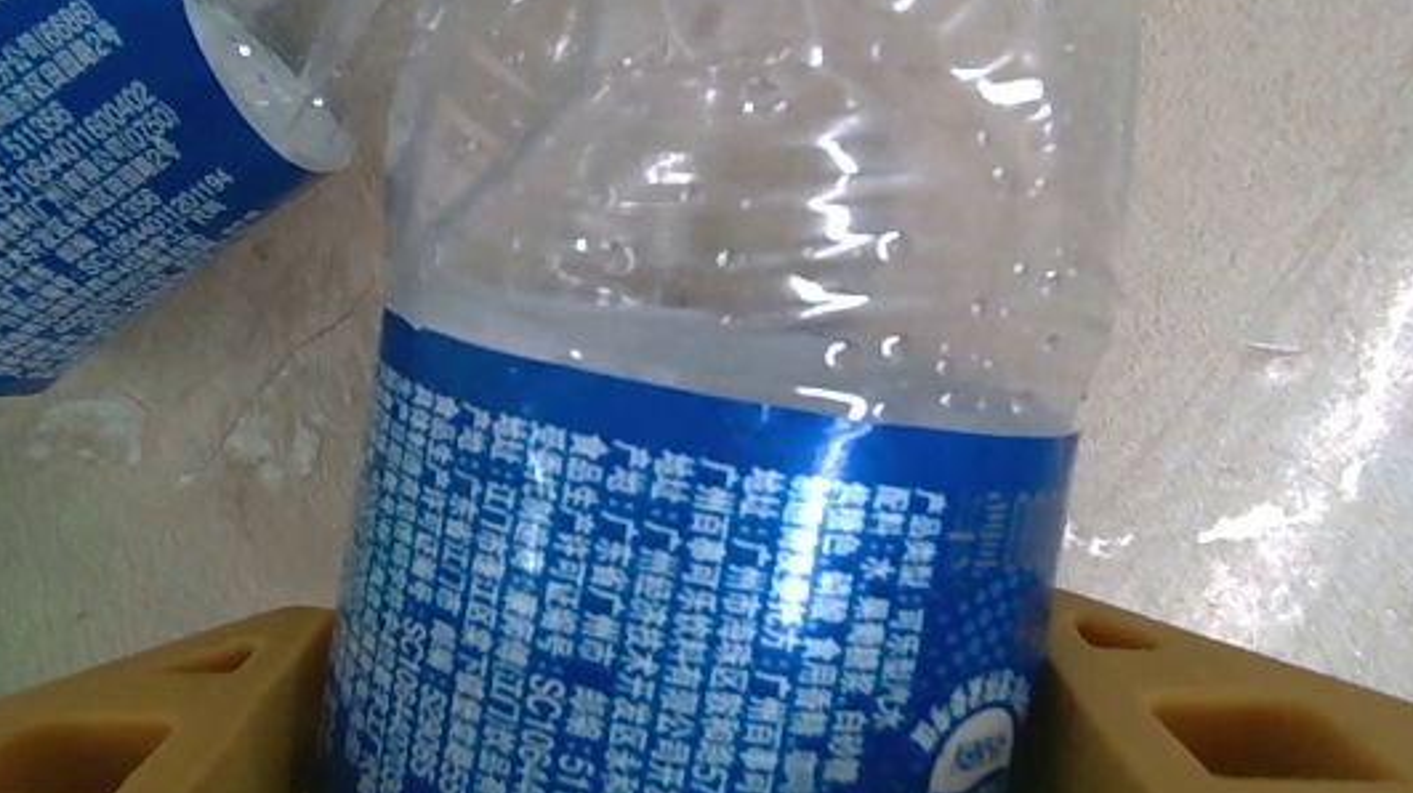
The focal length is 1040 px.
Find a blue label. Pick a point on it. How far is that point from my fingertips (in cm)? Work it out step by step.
Where the fingertips would meet: at (649, 640), depth ~ 9.4 cm
Blue label: at (693, 669), depth ~ 5.8 cm
Forward = object depth - fingertip depth = 5.8 - 9.4 = -3.6 cm
Right of the fingertips ~ 0.2 cm
Down from the fingertips ~ -1.1 cm
Distance = sqrt(forward**2 + right**2 + down**2) = sqrt((-3.6)**2 + 0.2**2 + (-1.1)**2) = 3.8 cm
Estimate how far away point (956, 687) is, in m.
0.063
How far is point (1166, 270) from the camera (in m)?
0.113
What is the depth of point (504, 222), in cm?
6.4
